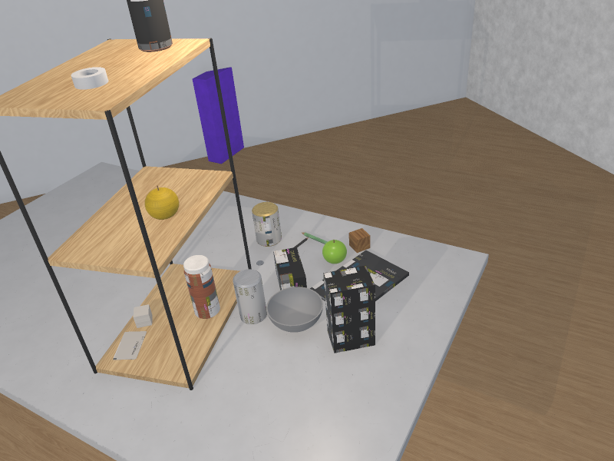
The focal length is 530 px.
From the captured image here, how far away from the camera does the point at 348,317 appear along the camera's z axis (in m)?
1.117

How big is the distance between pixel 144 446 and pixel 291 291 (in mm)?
469

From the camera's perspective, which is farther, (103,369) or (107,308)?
(107,308)

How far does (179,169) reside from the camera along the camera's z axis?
126.7 cm

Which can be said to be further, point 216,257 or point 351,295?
point 216,257

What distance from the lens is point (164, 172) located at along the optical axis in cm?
125.9

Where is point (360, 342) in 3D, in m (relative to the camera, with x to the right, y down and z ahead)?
(0.117, 0.246, 1.165)

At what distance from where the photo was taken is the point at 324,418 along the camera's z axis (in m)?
1.035

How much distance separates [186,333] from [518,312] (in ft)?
5.376

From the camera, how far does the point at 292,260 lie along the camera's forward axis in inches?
52.66

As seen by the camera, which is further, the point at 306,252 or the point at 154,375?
the point at 306,252

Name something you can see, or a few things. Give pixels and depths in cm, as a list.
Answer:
- block [359, 240]: 144.5 cm
- jar [201, 286]: 120.9 cm
- can [266, 223]: 147.2 cm

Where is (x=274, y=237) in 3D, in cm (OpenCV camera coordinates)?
(-9.3, 2.1, 150.5)

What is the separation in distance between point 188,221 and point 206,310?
10.70 inches

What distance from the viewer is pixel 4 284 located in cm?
146.5

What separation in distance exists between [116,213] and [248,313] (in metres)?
0.371

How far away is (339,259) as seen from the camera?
4.597ft

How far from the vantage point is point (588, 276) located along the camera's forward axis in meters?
2.488
